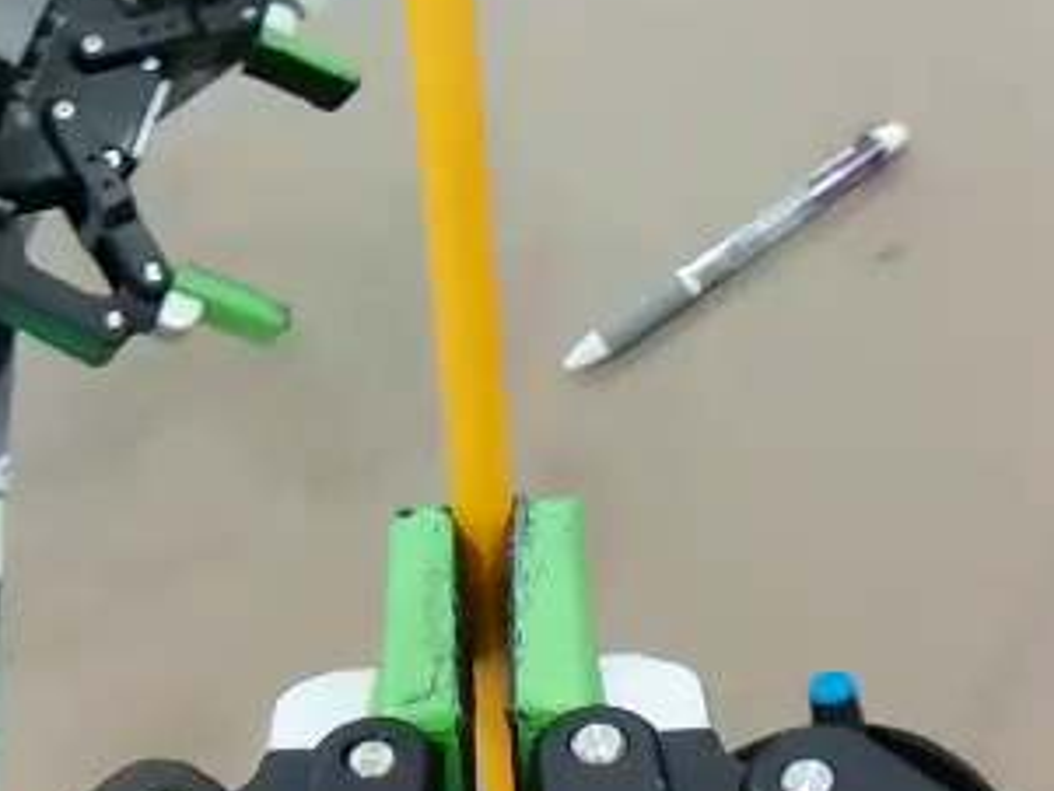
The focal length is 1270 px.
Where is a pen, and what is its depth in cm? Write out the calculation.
Pixel: (726, 260)
Opposite edges: (570, 370), (902, 130)
Size in pixels = √((902 - 570)² + (370 - 130)²) = 410 px
Physical size ≈ 14.0 cm
Distance from the camera = focal length · physical size / size in pixels = 1270 · 14.0 / 410 = 43.4 cm
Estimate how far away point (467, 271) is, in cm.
13.4
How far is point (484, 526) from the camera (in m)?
0.14
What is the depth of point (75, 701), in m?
0.47
